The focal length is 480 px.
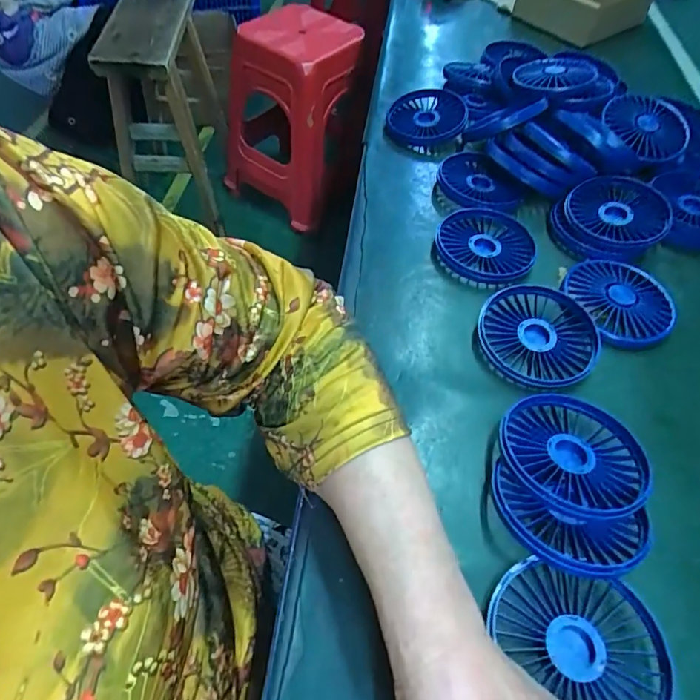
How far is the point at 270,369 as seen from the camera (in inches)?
11.01

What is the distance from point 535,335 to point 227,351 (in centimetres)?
24.3

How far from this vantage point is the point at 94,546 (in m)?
0.184

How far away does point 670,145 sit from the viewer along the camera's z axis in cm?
49.8

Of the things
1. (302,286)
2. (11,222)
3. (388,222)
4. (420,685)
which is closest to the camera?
(11,222)

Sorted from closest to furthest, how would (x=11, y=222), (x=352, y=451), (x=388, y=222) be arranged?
1. (x=11, y=222)
2. (x=352, y=451)
3. (x=388, y=222)

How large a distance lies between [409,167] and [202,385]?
0.356m

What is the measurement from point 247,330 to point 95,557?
121 mm

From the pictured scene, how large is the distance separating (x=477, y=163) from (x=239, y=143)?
887mm

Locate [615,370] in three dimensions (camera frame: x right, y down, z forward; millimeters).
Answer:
(198, 15, 367)

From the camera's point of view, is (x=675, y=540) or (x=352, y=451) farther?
(x=675, y=540)

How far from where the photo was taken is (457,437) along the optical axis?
33.4 cm

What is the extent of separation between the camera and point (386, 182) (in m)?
0.495

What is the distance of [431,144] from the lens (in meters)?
0.538

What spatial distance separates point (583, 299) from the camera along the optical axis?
1.331 ft

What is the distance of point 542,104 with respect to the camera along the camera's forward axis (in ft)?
1.624

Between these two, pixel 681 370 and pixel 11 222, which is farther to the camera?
pixel 681 370

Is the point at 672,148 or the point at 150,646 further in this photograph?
the point at 672,148

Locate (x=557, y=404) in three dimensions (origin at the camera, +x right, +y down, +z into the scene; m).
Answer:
(0.145, 0.038, 0.341)

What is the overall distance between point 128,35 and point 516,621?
1.176 m

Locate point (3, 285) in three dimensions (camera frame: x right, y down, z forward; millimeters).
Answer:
(-117, -22, 158)

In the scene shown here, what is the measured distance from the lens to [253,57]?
40.21 inches

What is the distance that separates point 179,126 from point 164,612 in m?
1.035
